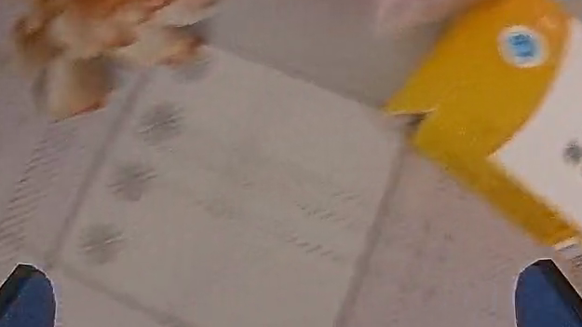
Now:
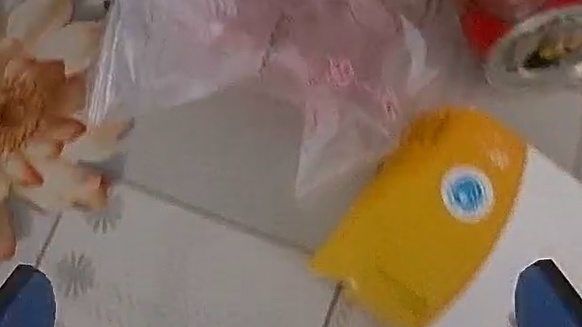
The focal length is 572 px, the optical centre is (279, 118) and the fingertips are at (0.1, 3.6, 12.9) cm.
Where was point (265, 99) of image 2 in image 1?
out of view
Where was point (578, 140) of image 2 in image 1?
out of view
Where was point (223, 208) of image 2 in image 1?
[300, 66]
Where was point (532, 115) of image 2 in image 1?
[570, 2]
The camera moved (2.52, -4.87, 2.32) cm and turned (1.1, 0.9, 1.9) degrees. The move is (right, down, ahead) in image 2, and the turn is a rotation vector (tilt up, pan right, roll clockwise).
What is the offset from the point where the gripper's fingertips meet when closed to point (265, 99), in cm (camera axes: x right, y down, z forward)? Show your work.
Same point in image 1: out of view, so can't triangulate
Depth by eye ≈ 22.3 cm
Right of the camera = (x − centre x) × depth / focal length = (265 − 279) × 22.3 / 572 = -0.5 cm
Down from the camera = (y − centre y) × depth / focal length = (99 − 118) × 22.3 / 572 = -0.7 cm
Offset = (right, down, depth) − fingertips = (-0.5, -0.7, 22.3) − (0.1, 3.6, 12.9) = (-0.6, -4.3, 9.4) cm
If I closed now, would that point be between the fingertips? no
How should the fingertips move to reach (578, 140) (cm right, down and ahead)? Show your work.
Same point in image 1: out of view, so can't triangulate
Depth by eye ≈ 20.5 cm
Right of the camera ≈ 11.9 cm
Down from the camera ≈ 0.9 cm
Offset = (right, down, depth) − fingertips = (11.9, 0.9, 20.5) − (0.1, 3.6, 12.9) = (11.8, -2.7, 7.6) cm
If I closed now, would that point be between the fingertips? no
